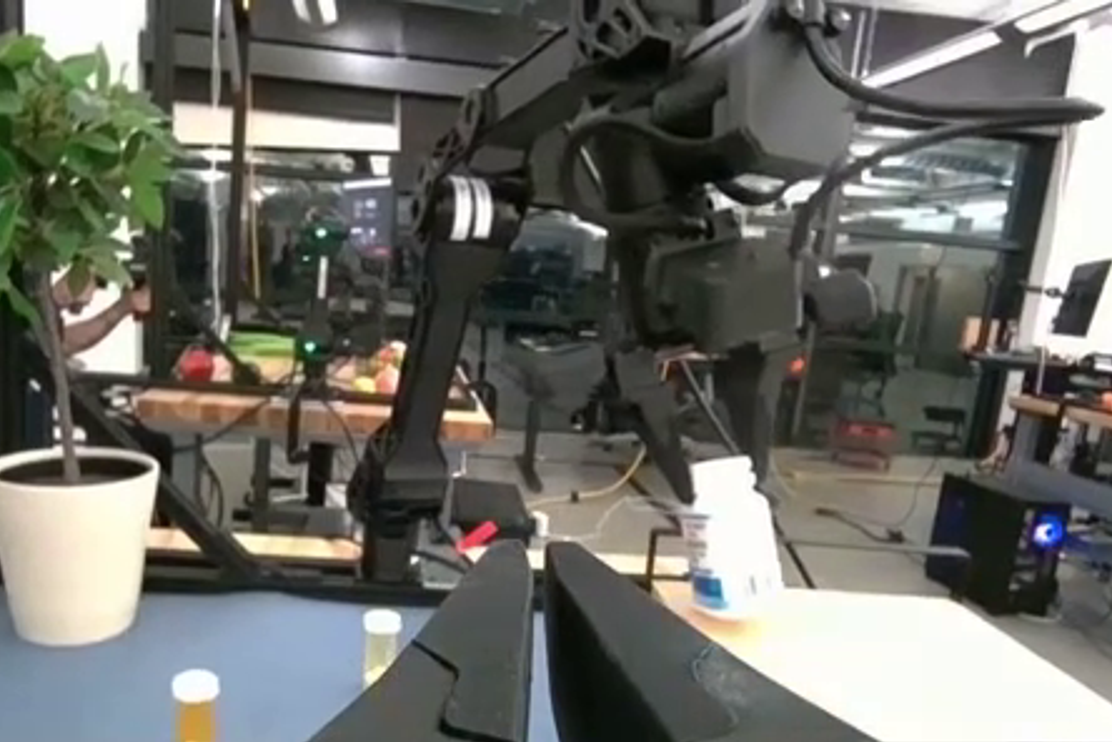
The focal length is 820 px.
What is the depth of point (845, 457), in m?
4.697
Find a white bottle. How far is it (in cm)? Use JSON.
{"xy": [735, 560], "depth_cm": 42.8}
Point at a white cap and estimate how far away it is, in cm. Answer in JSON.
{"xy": [194, 688], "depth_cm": 49.9}
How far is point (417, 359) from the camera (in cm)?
70.2
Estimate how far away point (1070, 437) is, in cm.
327.7
